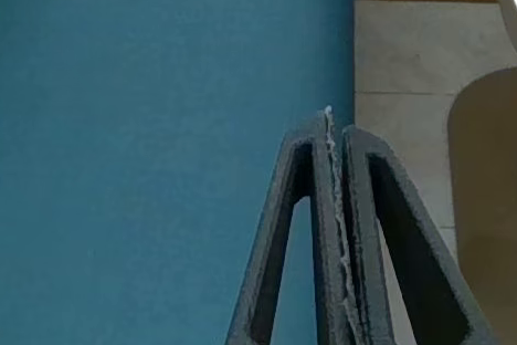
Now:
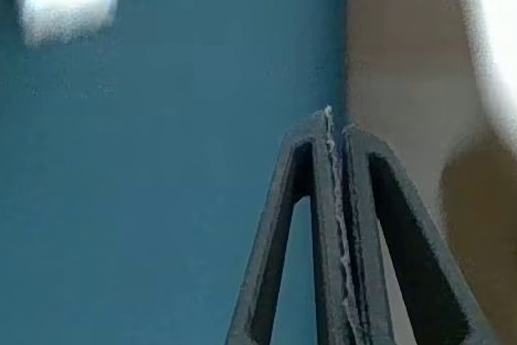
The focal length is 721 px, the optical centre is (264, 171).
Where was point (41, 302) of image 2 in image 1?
[40, 235]
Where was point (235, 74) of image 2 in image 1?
out of view
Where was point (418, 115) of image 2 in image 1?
[428, 45]
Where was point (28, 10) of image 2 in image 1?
out of view
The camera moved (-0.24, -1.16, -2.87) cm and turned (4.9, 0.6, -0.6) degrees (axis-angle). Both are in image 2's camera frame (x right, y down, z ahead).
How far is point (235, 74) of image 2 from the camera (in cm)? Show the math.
In image 1: out of view, so can't triangulate
Depth ≈ 92.7 cm
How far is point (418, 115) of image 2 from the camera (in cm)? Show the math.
In image 1: (428, 45)
Lens distortion: small
Corrected for the turn = (428, 45) rotated by (-4.9, -0.6, 0.6) degrees = (419, 110)
Shift in y = 110 − 115 = -5 px, too small to triangulate
Depth ≈ 161.4 cm
